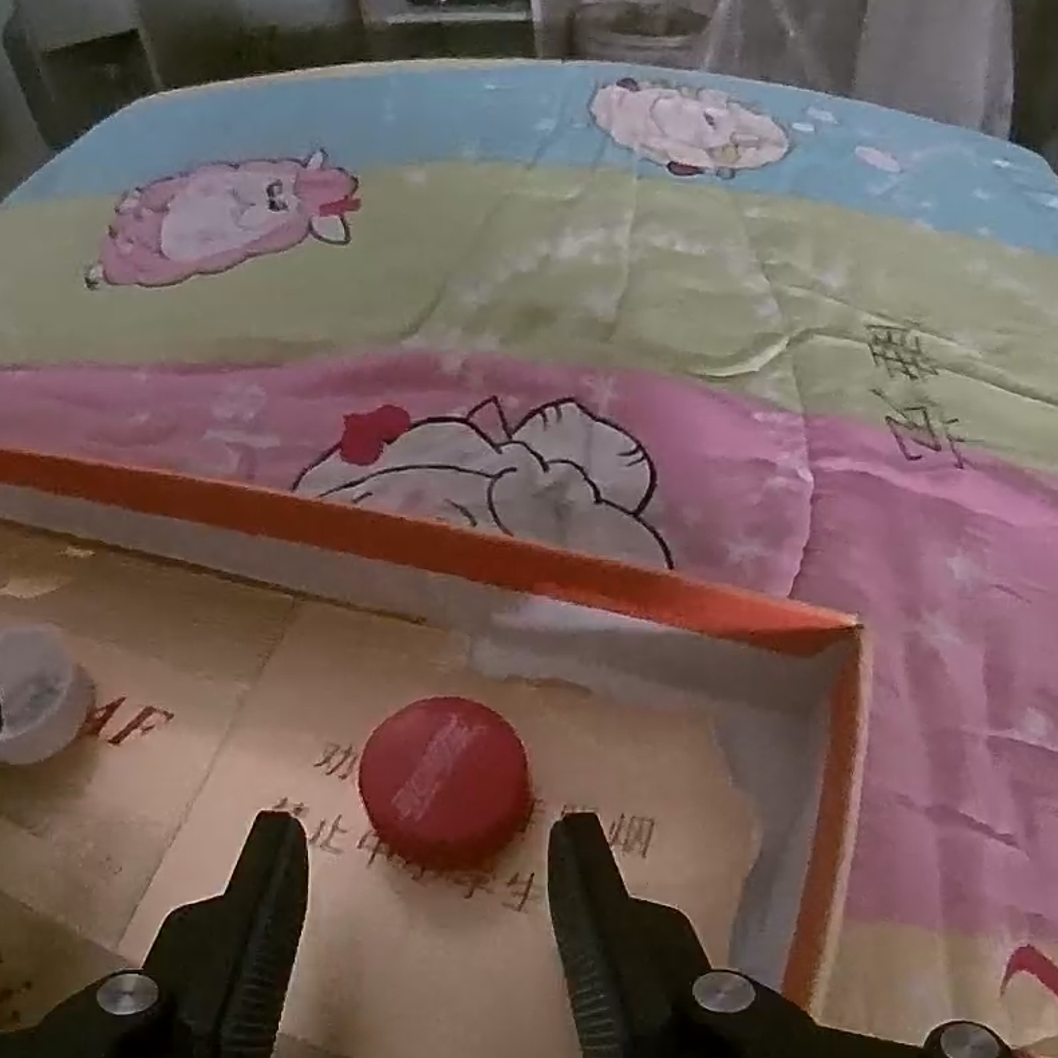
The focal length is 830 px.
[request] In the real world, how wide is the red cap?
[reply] about 30 millimetres
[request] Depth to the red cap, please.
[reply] about 139 millimetres
